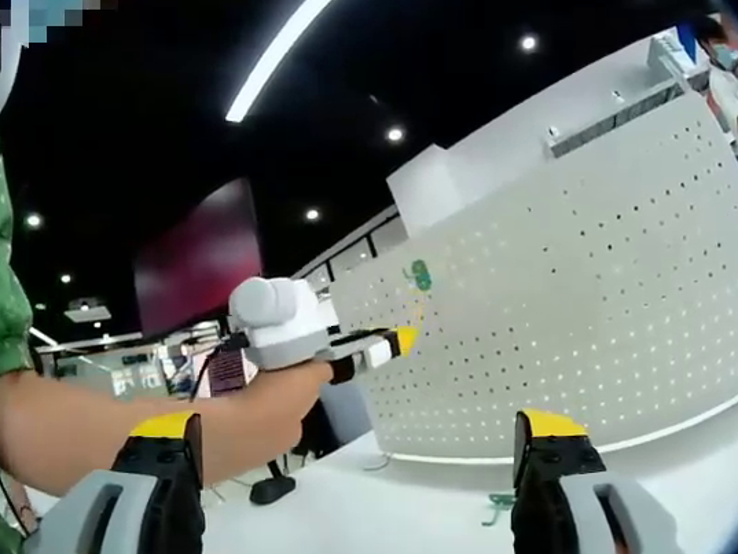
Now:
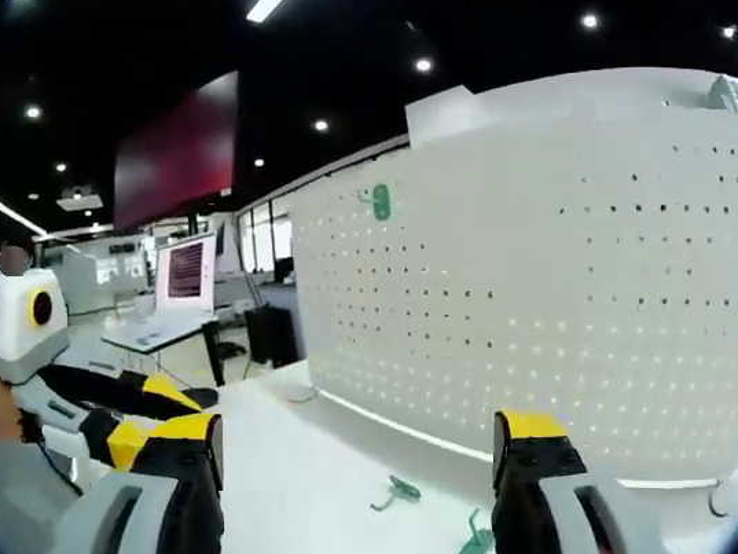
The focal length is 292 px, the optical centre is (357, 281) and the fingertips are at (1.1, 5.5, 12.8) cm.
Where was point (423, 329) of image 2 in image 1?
[467, 372]
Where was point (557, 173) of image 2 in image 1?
[554, 214]
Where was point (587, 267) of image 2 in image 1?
[594, 276]
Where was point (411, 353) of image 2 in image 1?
[460, 396]
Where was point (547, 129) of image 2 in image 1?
[540, 182]
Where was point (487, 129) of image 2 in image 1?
[495, 196]
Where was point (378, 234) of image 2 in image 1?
[424, 303]
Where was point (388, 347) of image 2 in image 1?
[440, 396]
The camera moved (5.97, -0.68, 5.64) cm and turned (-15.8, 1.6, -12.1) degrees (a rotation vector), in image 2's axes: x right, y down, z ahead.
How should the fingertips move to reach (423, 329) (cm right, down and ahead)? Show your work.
In image 1: (467, 372)
Lens distortion: too large to triangulate
Estimated depth ≈ 33.1 cm
Right of the camera ≈ 7.7 cm
Down from the camera ≈ 5.6 cm
From the fingertips = (right, down, depth) - fingertips = (7.7, 5.6, 33.1) - (1.1, 5.5, 12.8) = (6.6, 0.1, 20.3) cm
If I closed now, would that point be between the fingertips? no
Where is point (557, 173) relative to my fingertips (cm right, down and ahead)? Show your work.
In image 1: (554, 214)
Lens distortion: too large to triangulate
Estimated depth ≈ 19.8 cm
Right of the camera ≈ 17.5 cm
Down from the camera ≈ -9.4 cm
From the fingertips = (right, down, depth) - fingertips = (17.5, -9.4, 19.8) - (1.1, 5.5, 12.8) = (16.4, -14.9, 7.0) cm
If I closed now, would that point be between the fingertips? no
